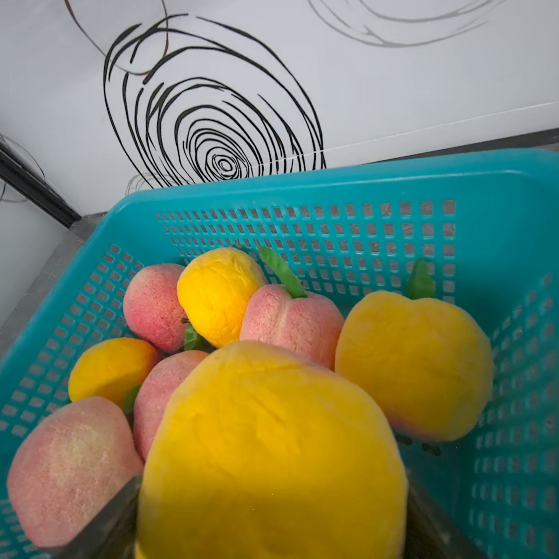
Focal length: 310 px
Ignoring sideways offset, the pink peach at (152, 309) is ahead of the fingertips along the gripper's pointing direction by 160 millimetres.
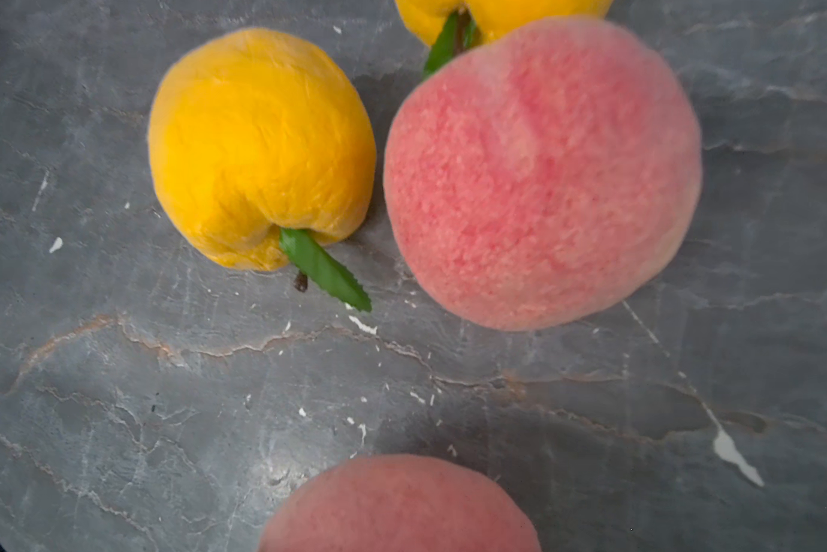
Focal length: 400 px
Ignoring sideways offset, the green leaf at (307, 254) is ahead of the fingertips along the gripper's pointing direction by 73 millimetres.
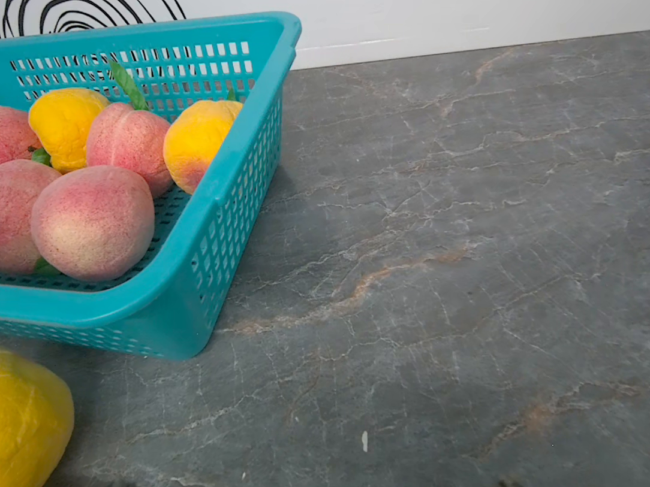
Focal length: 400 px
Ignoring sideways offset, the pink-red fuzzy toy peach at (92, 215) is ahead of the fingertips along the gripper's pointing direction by 167 millimetres.
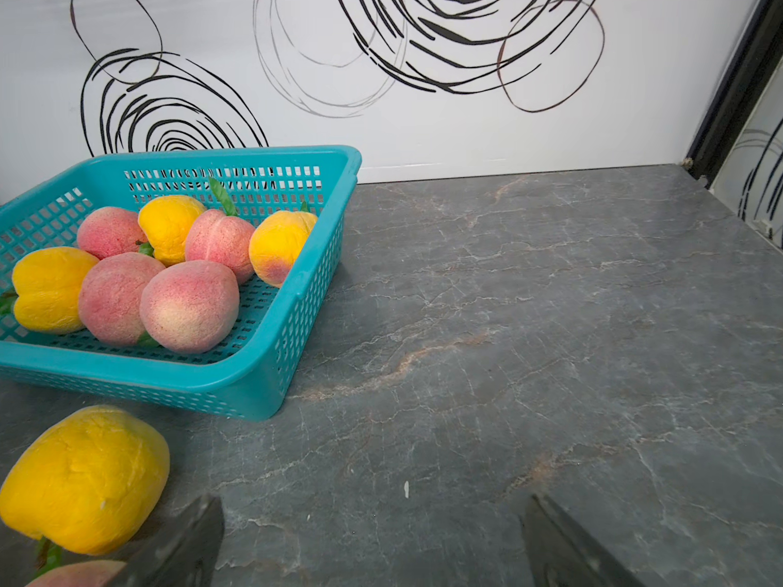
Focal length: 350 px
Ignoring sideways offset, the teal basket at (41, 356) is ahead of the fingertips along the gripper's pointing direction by 89 millimetres.
